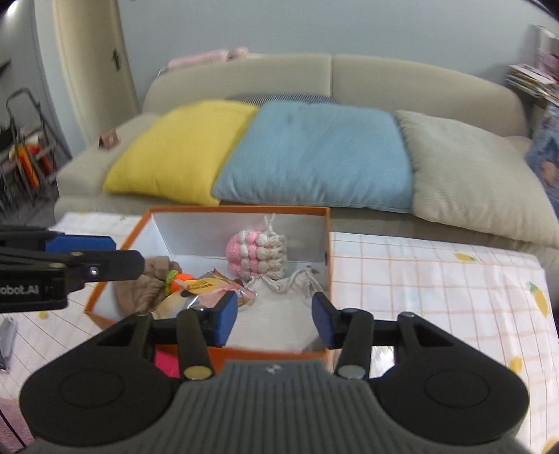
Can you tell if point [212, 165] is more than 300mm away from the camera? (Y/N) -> Y
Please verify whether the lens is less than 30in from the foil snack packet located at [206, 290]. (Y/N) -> Y
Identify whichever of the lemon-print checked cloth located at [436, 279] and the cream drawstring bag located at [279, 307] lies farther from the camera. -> lemon-print checked cloth
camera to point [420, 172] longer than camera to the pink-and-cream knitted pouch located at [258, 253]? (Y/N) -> Y
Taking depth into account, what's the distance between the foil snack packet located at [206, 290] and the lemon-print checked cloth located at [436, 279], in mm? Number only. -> 357
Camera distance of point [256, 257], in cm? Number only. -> 37.9
